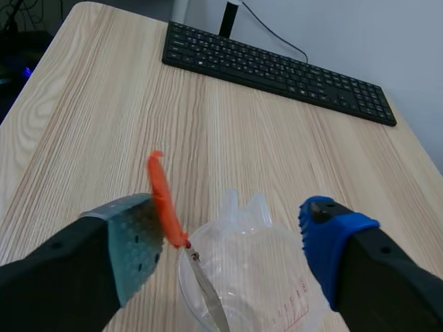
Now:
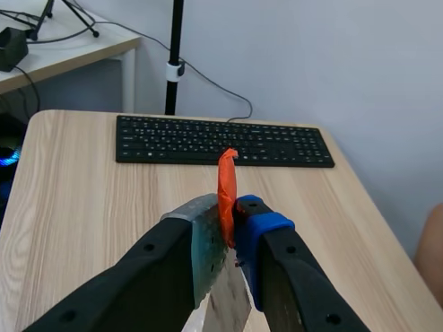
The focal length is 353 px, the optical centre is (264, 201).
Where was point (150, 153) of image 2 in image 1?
[200, 62]
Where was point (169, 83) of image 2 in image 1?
[228, 6]
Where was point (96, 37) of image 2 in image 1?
out of view
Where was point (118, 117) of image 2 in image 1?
[170, 23]
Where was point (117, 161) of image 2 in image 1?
[164, 61]
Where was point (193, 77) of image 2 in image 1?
[248, 21]
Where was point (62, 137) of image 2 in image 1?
[106, 28]
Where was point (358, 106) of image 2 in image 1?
[429, 69]
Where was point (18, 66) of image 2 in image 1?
out of view
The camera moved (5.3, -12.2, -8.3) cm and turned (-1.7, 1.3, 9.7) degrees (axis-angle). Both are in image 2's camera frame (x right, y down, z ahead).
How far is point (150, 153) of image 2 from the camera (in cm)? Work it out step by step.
Same point in image 1: (200, 62)
Lens distortion: small
With the camera's turn undone = (200, 62) rotated by (1.7, -1.3, -9.7) degrees = (167, 63)
Shift in y = 63 - 153 = -90 px
Pixels from centre = 63 - 201 = -138 px
Depth = (focal length × move down - pixels from centre × move ahead) / shift = (353 × (-12.2) - (-138) × (-8.3)) / (-90) = (-4306.6 - 1145.4) / (-90) = -5452 / (-90) = 60.6 cm
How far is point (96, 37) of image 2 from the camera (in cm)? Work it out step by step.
Same point in image 1: out of view, so can't triangulate
Estimated depth ≈ 84.3 cm
